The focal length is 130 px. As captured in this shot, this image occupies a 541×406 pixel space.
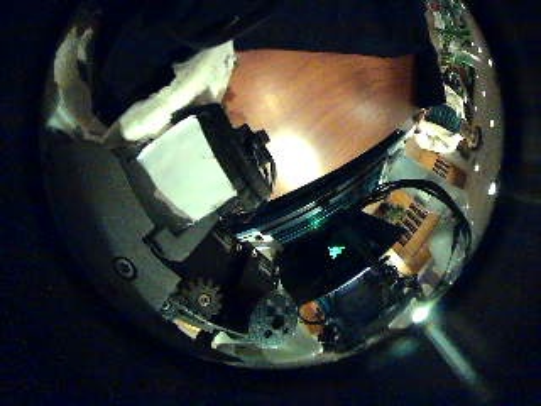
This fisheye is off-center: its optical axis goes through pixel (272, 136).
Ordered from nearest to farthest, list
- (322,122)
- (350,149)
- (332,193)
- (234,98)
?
(234,98), (322,122), (350,149), (332,193)

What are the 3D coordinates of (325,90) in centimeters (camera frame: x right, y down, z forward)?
(3.4, -3.0, 7.6)

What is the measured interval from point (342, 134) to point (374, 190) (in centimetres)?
37.7

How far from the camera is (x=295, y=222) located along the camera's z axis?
22.2cm

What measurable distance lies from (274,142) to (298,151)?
2.0 cm

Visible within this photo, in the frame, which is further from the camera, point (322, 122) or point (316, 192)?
point (316, 192)

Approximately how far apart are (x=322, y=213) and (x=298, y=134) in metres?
0.258

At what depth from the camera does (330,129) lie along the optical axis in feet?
0.293

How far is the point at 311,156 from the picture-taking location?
0.093 metres

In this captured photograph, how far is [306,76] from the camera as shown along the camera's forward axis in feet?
0.225

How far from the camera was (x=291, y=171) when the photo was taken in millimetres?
93

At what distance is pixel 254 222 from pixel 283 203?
0.207 feet

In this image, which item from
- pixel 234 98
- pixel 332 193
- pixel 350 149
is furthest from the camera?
pixel 332 193

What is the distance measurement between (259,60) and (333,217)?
14.69 inches

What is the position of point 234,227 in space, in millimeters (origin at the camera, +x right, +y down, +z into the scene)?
(-71, 167, 199)

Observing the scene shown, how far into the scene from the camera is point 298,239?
10.59 inches

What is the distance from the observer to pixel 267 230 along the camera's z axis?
204 millimetres

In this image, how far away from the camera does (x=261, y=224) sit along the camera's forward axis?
0.196 meters

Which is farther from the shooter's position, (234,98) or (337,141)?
(337,141)

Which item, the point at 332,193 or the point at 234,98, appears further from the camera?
the point at 332,193

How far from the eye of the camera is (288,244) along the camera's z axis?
264mm

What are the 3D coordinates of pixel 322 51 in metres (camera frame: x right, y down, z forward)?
(0.030, -0.051, 0.064)

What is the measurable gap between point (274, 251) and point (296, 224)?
10.1cm
